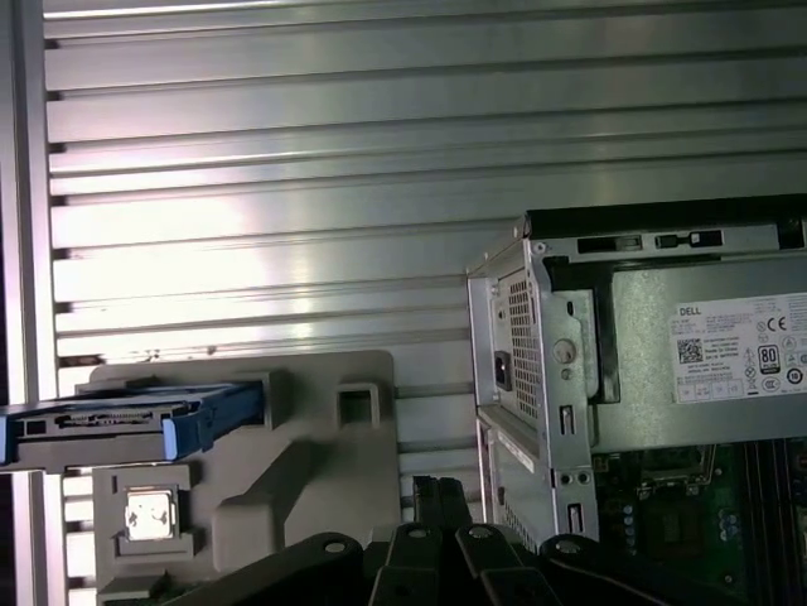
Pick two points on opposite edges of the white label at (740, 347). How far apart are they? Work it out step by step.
Real span ≈ 4.1 cm
Opposite edges: (737, 300), (745, 397)
Span in the image = sqrt((745 - 737)^2 + (397 - 300)^2) = 97 px
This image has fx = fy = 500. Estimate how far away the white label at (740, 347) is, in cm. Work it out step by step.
Distance from the camera = focal length * real span / span in the image = 500 * 4.1 / 97 = 21.1 cm
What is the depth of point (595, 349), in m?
0.197
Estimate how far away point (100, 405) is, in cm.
22.8
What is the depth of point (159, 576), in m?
0.342
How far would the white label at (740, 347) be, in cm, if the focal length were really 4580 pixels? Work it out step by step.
Distance from the camera = focal length * real span / span in the image = 4580 * 4.1 / 97 = 193.6 cm
